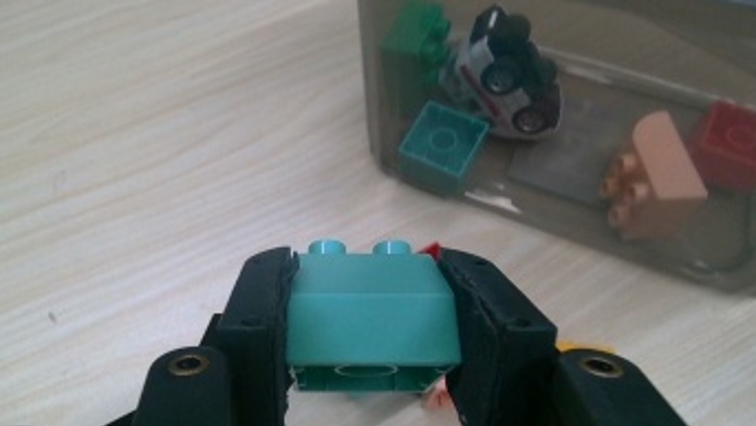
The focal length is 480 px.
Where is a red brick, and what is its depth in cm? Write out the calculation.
Pixel: (739, 142)
Endpoints: (723, 188), (751, 109)
Apparent span = sqrt((751 - 723)^2 + (188 - 109)^2) = 84 px
True span: about 3.8 cm
Distance = focal length * true span / apparent span = 480 * 3.8 / 84 = 21.7 cm
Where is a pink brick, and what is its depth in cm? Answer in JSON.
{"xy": [653, 173], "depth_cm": 19.8}
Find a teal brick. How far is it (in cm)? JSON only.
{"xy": [369, 321], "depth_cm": 9.2}
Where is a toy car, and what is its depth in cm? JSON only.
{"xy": [508, 69], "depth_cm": 21.7}
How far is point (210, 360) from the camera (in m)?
0.071
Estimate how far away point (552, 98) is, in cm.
23.1
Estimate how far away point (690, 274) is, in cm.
21.1
